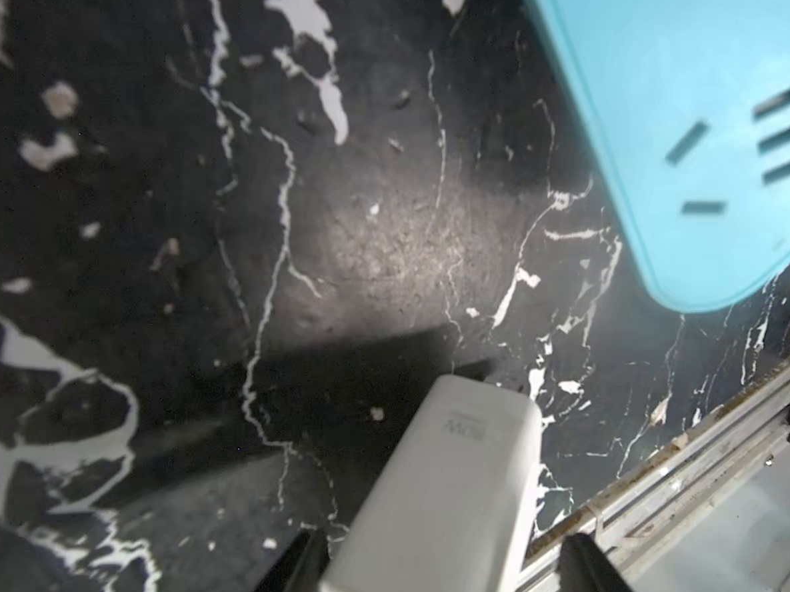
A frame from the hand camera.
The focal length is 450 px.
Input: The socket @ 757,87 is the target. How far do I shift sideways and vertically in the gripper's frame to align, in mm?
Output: Move 49 millimeters right and 85 millimeters up.
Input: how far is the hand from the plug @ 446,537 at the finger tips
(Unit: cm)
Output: About 0.7 centimeters.
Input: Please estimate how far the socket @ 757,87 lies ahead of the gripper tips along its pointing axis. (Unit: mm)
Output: Looks like 15 millimeters.
